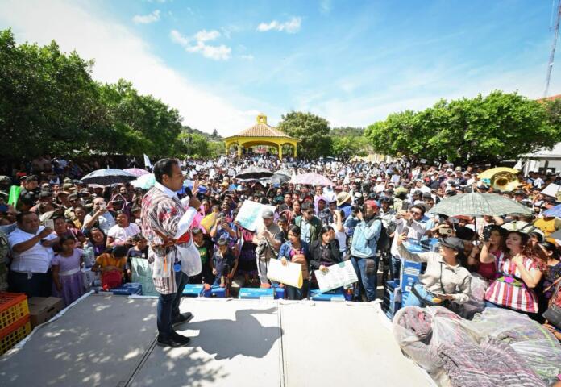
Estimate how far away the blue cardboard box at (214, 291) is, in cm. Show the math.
Edges: (203, 290), (226, 292)
True size ≈ 33.4 cm
Apparent size = sqrt((226 - 203)^2 + (292 - 290)^2) = 23 px
Focal length ≈ 250 px
Distance = focal length * true size / apparent size = 250 * 33.4 / 23 = 363.0 cm
